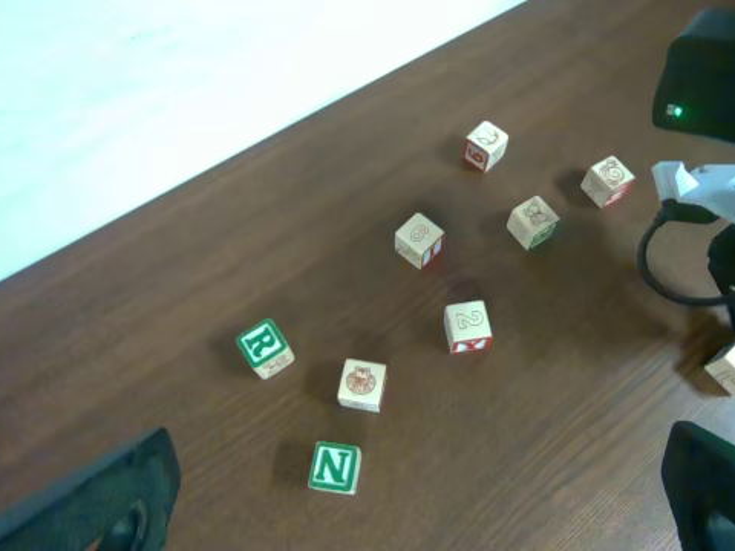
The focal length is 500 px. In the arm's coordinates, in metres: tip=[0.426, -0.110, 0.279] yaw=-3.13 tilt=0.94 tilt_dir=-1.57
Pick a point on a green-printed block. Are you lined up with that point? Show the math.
Green-printed block: at (336, 467)
Going straight down, the gripper lands at: (413, 514)
Offset right in the image ~ -0.053 m
Offset up in the image ~ 0.028 m
Image right, in the arm's axes = (cos(yaw), sin(yaw)) = (cos(-3.13), sin(-3.13)) = (-1.000, -0.012)
Image up, in the arm's axes = (-sin(yaw), cos(yaw)) = (0.012, -1.000)
Move = offset right * image right + offset up * image up = -0.053 * (-1.000, -0.012) + 0.028 * (0.012, -1.000) = (0.053, -0.027) m
Target = tip + move = (0.426, -0.110) + (0.053, -0.027) = (0.479, -0.137) m
Distance to move = sqrt(0.053**2 + (-0.027)**2) = 0.059 m
Lined up (within 0.02 m)? 0.059 >= 0.02, so no
